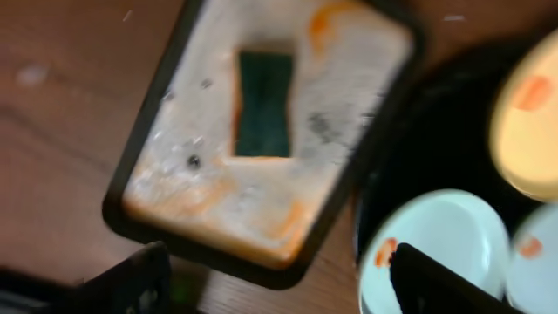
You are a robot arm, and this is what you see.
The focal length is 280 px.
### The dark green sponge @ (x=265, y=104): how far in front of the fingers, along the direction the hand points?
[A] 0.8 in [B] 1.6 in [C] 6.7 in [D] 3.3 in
C

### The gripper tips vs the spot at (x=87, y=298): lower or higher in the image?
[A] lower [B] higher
B

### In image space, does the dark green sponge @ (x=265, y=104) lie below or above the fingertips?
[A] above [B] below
A

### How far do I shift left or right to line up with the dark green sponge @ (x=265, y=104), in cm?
Left: 1.3 cm.

